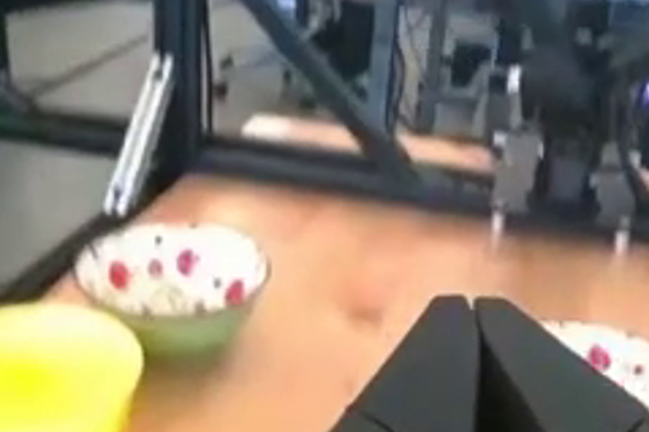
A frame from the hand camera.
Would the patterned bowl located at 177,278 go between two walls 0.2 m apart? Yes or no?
yes

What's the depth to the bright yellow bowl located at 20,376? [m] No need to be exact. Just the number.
0.50

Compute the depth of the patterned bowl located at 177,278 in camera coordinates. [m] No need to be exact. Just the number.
0.60

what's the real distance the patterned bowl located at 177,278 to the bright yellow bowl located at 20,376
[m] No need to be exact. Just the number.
0.13

